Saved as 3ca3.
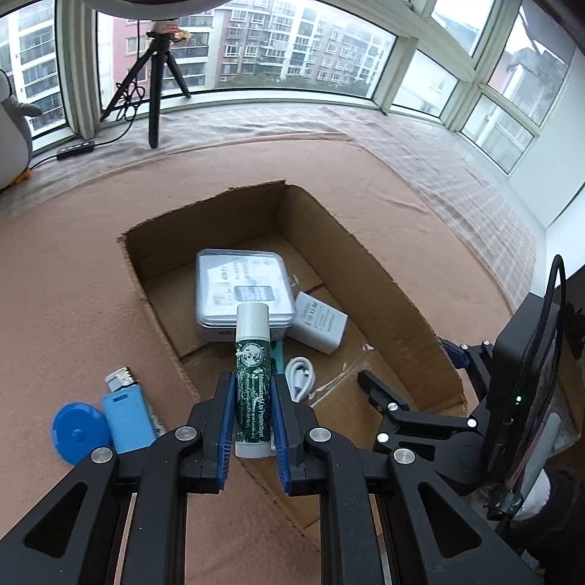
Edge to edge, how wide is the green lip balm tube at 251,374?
approx. 1.4 cm
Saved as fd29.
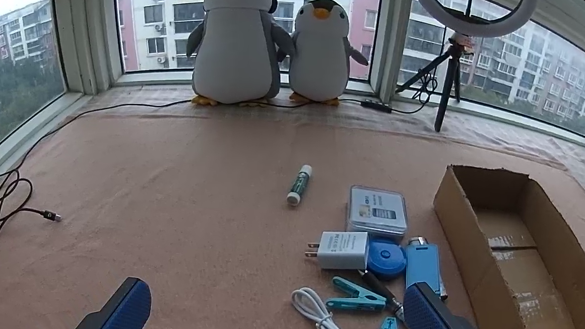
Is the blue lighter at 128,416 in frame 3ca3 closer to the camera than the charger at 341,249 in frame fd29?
yes
